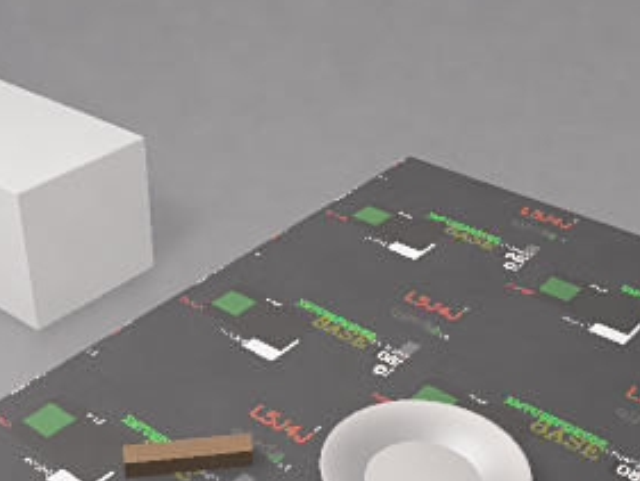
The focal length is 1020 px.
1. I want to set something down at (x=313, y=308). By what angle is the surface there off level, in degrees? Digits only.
0
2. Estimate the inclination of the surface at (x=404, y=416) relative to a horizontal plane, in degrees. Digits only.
23
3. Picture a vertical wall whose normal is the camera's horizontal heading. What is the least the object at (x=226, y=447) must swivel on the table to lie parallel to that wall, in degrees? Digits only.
11
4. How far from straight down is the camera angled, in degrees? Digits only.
60
